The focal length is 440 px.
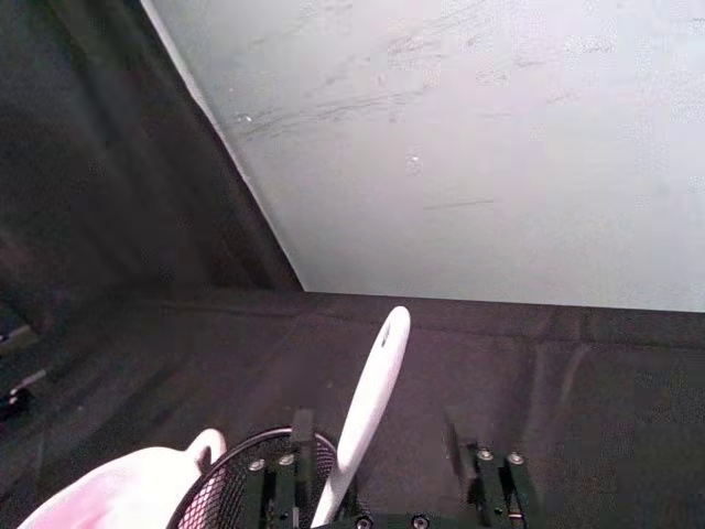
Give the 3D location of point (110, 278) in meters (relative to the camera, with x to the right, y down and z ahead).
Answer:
(-0.498, 0.027, 0.891)

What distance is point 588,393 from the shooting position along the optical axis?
28.1 cm

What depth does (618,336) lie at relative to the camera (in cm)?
30.6

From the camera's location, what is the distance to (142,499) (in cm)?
29.7

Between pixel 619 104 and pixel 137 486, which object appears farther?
pixel 619 104

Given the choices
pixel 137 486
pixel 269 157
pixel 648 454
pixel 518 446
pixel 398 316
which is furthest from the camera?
pixel 269 157

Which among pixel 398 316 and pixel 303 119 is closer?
pixel 398 316

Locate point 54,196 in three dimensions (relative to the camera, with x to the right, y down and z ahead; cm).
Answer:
(-55.4, -12.7, 80.1)

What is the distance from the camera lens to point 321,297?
512mm

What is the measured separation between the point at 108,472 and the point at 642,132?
25.37 inches

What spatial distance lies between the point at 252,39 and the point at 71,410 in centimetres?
61.9

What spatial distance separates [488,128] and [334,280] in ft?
1.69

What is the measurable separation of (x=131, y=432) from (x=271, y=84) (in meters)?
0.59

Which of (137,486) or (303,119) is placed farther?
(303,119)

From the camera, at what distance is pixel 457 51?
0.57m

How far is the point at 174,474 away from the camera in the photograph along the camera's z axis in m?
0.28

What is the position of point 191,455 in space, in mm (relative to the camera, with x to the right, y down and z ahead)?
(-105, 124, 281)

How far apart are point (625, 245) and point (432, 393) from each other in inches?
17.77

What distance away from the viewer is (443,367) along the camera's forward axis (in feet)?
1.14

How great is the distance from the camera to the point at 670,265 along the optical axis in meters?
0.60

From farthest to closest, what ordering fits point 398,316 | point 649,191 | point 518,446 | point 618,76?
point 649,191
point 618,76
point 518,446
point 398,316

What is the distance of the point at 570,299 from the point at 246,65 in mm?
687

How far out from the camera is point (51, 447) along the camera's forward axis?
1.542ft
